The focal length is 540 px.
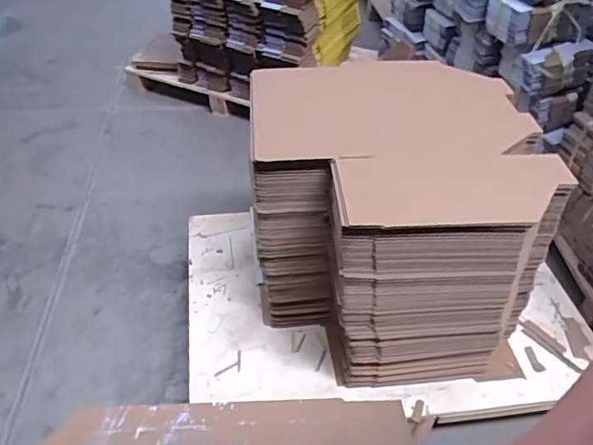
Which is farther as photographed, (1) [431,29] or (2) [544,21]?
(1) [431,29]

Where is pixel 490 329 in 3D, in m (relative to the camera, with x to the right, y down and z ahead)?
(0.402, 0.223, 1.133)

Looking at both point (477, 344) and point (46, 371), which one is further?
point (46, 371)

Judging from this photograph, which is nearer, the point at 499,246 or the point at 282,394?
the point at 499,246

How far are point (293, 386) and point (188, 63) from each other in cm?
161.9

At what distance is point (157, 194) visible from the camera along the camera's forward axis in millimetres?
2034

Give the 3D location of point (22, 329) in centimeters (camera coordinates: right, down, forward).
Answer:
(-78.0, 30.5, 150.5)

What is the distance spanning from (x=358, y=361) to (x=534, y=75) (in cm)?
105.0

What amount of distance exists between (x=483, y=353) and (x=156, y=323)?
893mm

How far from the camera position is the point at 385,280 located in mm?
998

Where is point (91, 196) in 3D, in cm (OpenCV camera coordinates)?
(-75.6, -9.7, 196.3)

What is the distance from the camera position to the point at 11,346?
1465 millimetres

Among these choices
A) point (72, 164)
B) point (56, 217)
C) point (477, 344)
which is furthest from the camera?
point (72, 164)

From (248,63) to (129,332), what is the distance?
1184 mm

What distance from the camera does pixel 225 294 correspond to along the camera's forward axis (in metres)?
1.44

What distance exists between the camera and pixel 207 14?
211.6cm

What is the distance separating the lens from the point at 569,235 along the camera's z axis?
1.65 meters

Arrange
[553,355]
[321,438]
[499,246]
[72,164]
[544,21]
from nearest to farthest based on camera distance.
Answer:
[321,438]
[499,246]
[553,355]
[544,21]
[72,164]

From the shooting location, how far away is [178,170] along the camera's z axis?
7.010ft

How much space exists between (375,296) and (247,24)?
1403 millimetres

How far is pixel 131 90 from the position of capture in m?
2.56

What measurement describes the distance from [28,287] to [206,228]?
575 mm

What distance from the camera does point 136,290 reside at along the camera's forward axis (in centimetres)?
164.0
